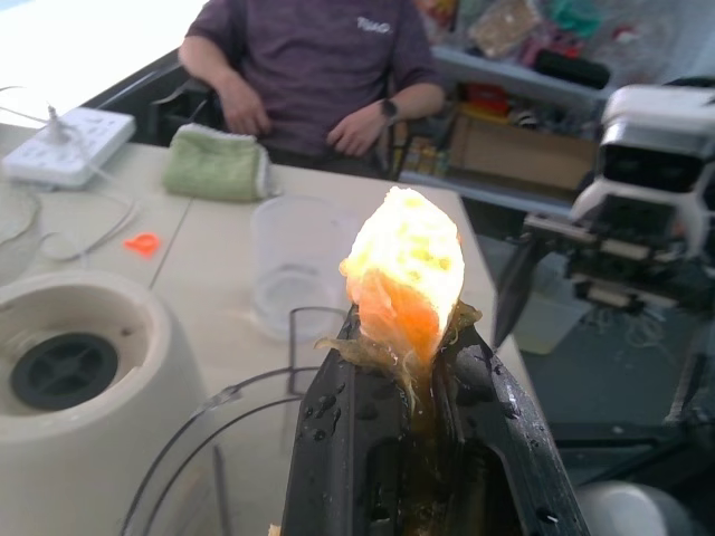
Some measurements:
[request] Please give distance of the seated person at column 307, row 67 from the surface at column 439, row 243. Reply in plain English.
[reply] 962 mm or so.
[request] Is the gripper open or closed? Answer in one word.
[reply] Closed
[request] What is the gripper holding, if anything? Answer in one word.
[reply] Fruit
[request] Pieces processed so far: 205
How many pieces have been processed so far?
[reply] So far, 205 pieces have been processed.
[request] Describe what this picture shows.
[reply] A black gripper holds a wet, brightly lit orange and yellow lump above a pale table with a white appliance, a clear container, a green towel and a power strip, while a person in a dark purple shirt sits on the far side.
